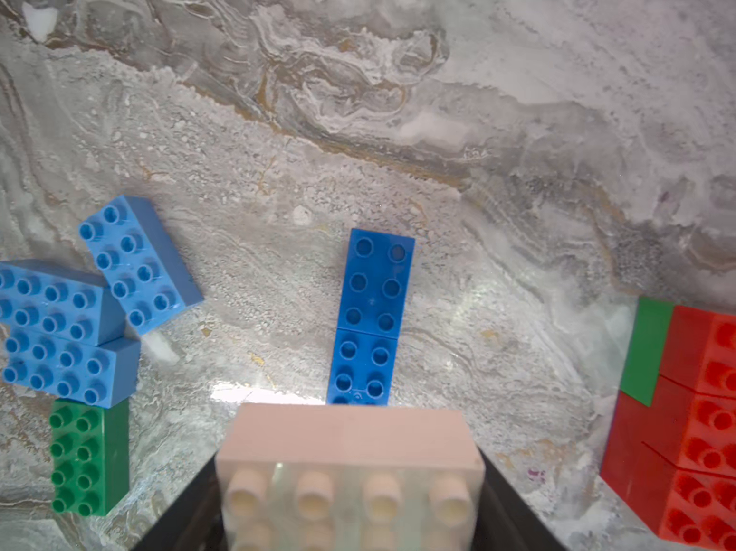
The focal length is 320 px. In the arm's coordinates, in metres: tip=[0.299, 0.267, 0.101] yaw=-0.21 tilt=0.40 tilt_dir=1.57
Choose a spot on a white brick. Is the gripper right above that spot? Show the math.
White brick: at (349, 473)
Spot straight below the gripper: (346, 461)
Offset right in the picture ≈ 0.003 m
Offset up in the picture ≈ 0.014 m (measured in the arm's xy plane; from this camera angle, the point appears below the landing spot)
Picture right, in the arm's axes = (cos(yaw), sin(yaw)) = (cos(-0.21), sin(-0.21)) = (0.978, -0.208)
Picture up, in the arm's axes = (-sin(yaw), cos(yaw)) = (0.208, 0.978)
Move = offset right · picture right + offset up · picture up = 0.003 · (0.978, -0.208) + 0.014 · (0.208, 0.978) = (0.006, 0.013) m
Target = tip + move = (0.299, 0.267) + (0.006, 0.013) = (0.305, 0.280) m
Length of the move = √(0.006² + 0.013²) = 0.014 m
Lined up (within 0.02 m)? 0.014 < 0.02, so yes
